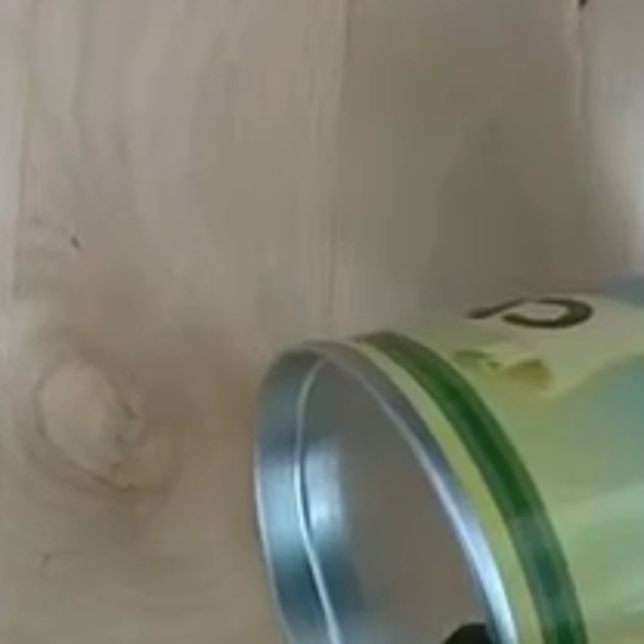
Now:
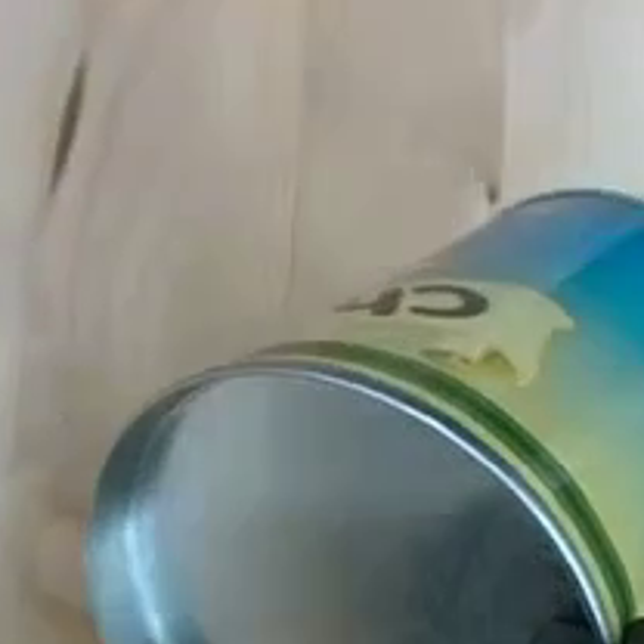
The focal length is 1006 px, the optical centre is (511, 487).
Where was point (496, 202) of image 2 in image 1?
[586, 5]
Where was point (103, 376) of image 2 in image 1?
[119, 191]
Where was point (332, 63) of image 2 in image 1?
out of view
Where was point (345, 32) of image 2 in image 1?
out of view
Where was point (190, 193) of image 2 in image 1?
out of view
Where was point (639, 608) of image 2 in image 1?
moved
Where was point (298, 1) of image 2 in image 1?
out of view
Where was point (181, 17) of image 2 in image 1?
out of view
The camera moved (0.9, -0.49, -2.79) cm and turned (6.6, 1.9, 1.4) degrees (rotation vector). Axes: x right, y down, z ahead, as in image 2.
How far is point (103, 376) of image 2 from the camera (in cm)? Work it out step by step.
In image 1: (119, 191)
Lens distortion: small
Corrected for the turn = (119, 191) rotated by (-6.6, -1.9, -1.4) degrees = (85, 320)
Shift in y = 320 − 376 = -56 px
Pixels from centre = 320 − 487 = -167 px
Depth = (focal length × move down − pixels from centre × move ahead) ÷ shift = (1006 × (-0.49) − (-167) × (-2.79)) ÷ (-56) = (-492.94 − 465.93) ÷ (-56) = -958.87 ÷ (-56) = 17.1 cm
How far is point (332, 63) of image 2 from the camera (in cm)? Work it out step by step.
In image 1: out of view, so can't triangulate
Depth by eye ≈ 20.3 cm
